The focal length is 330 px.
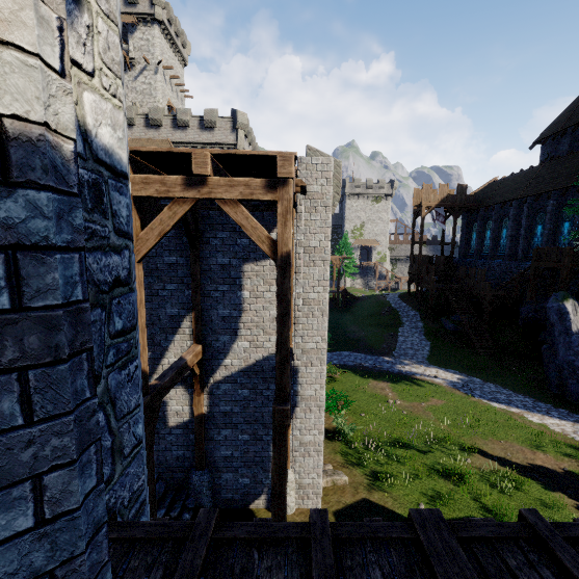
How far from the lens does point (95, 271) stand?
9.06ft

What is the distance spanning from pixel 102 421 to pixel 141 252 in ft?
11.9

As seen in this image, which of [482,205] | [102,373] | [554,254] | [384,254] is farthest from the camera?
[384,254]

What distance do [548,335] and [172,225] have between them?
2531 cm

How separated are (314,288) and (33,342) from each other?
27.7ft

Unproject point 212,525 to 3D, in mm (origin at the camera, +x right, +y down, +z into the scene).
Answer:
(-663, 2049, 2823)

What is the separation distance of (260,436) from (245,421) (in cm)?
66

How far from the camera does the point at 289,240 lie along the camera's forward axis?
5.70 metres

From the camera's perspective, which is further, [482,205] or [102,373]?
[482,205]

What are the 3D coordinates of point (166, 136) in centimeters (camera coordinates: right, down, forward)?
(-1372, -1713, 3923)

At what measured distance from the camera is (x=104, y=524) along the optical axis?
1.81 meters

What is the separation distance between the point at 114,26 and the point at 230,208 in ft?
9.45

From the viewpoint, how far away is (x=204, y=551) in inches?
101

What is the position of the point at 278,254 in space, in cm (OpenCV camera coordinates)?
(-18, -59, 573)

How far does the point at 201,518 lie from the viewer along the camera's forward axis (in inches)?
114

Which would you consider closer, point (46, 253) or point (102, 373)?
point (46, 253)

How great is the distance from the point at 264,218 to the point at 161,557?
803 centimetres

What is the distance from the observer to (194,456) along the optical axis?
10366mm

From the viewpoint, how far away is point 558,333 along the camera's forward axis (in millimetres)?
19366

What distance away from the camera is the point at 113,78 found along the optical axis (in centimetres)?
306

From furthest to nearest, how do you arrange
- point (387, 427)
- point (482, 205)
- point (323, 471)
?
point (482, 205) → point (387, 427) → point (323, 471)

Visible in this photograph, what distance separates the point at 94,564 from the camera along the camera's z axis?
5.66 feet

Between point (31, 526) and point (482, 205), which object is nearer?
point (31, 526)
